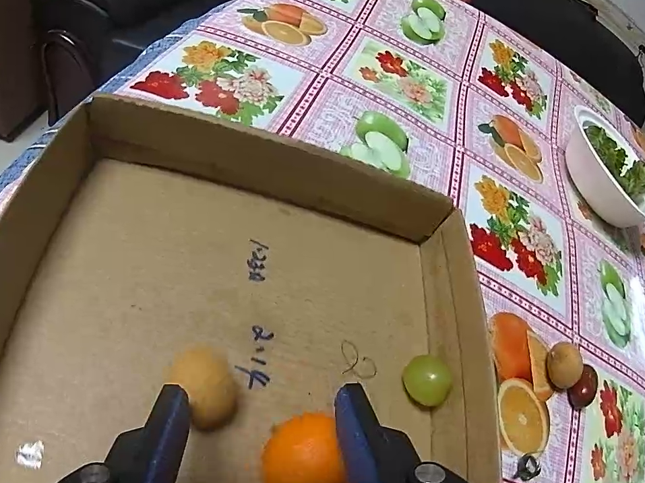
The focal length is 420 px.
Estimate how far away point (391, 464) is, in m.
0.081
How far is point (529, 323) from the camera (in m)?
0.225
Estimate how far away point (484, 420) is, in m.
0.150
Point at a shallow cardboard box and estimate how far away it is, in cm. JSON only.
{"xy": [269, 162], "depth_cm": 20.0}
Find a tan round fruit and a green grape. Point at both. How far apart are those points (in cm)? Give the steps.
Tan round fruit: at (205, 384), depth ≈ 14.3 cm
Green grape: at (427, 379), depth ≈ 16.9 cm
Offset in the image plane ≈ 9.3 cm
Depth offset = 16.9 - 14.3 = 2.6 cm
Straight-line distance = √(offset in the image plane² + depth offset²) = √(9.3² + 2.6²) = 9.7 cm
